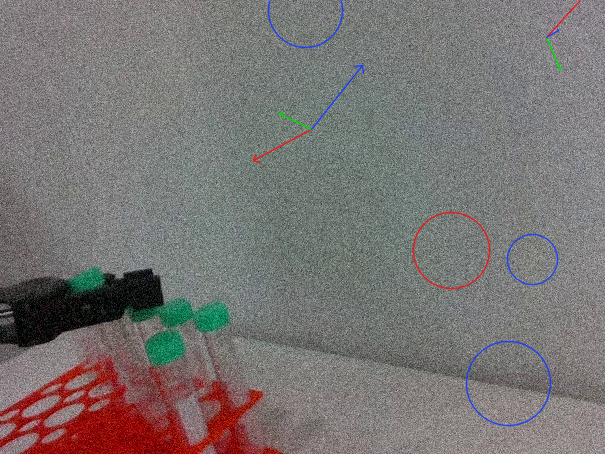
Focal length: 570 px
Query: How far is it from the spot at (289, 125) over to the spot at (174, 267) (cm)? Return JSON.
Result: {"answer_cm": 22.7}
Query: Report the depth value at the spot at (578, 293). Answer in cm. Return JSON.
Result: {"answer_cm": 35.2}
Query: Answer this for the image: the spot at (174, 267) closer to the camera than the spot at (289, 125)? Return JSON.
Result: {"answer": false}
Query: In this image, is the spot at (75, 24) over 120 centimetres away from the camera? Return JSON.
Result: {"answer": false}
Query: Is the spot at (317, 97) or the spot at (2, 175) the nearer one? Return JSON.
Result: {"answer": "spot at (317, 97)"}
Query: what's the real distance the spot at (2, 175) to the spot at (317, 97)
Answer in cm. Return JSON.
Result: {"answer_cm": 49.5}
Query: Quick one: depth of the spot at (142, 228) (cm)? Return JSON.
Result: {"answer_cm": 58.7}
